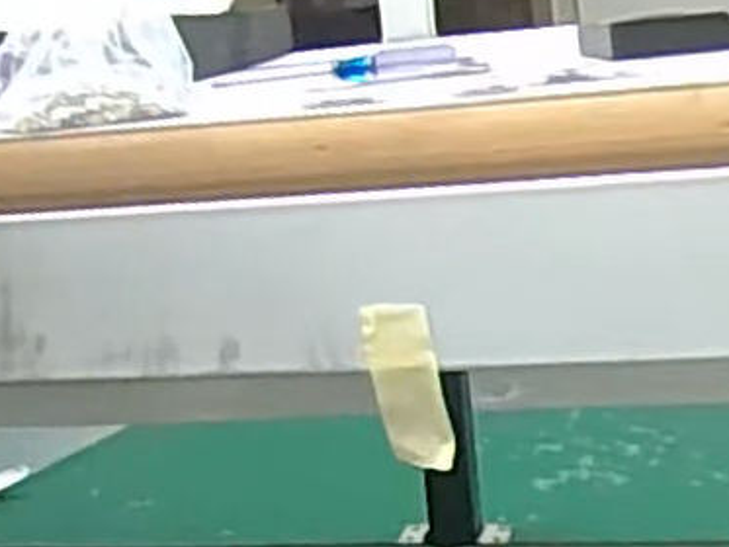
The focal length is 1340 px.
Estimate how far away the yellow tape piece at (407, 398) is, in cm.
29.2
